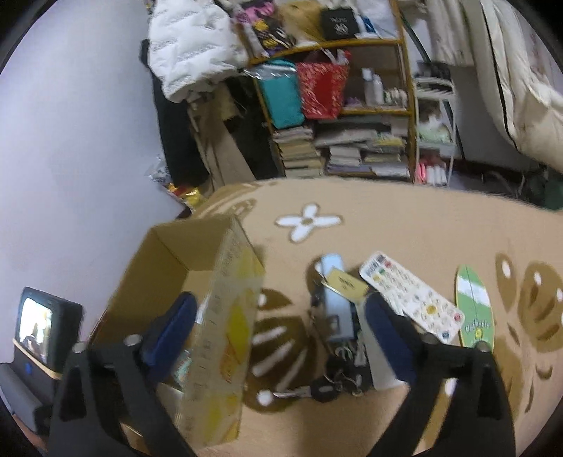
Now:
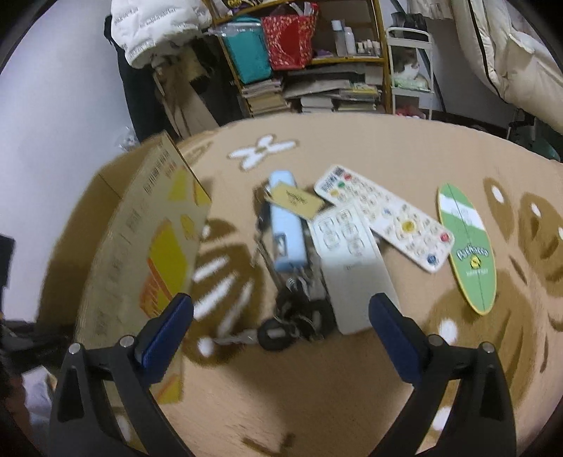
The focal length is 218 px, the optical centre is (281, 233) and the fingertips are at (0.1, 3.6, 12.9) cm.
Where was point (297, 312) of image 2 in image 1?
[344, 374]
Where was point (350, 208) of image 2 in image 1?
[389, 295]
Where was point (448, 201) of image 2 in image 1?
[464, 283]
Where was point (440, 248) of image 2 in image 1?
[452, 326]
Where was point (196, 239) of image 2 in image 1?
[254, 307]
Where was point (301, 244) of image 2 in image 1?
[350, 323]
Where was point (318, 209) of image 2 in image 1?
[364, 294]
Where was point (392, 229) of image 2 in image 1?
[418, 312]
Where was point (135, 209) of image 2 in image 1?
[217, 294]
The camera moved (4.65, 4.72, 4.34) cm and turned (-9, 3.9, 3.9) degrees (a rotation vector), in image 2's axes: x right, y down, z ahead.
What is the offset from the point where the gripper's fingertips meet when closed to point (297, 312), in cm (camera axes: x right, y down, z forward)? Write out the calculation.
Match in image 1: (344, 374)
Lens distortion: too large to triangulate
Estimated depth ≈ 15.2 cm
Right of the camera ≈ 1.1 cm
Down from the camera ≈ 5.8 cm
Offset = (right, down, depth) - fingertips = (1.1, 5.8, 15.2) - (0.1, 3.6, 12.9) = (1.0, 2.2, 2.3) cm
Between the fingers? no
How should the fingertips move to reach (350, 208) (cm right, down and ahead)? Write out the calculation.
Match in image 1: (389, 295)
Lens distortion: too large to triangulate
Estimated depth ≈ 17.7 cm
Right of the camera ≈ 5.8 cm
Down from the camera ≈ -2.1 cm
Offset = (right, down, depth) - fingertips = (5.8, -2.1, 17.7) - (0.1, 3.6, 12.9) = (5.7, -5.7, 4.8) cm
Between the fingers? no
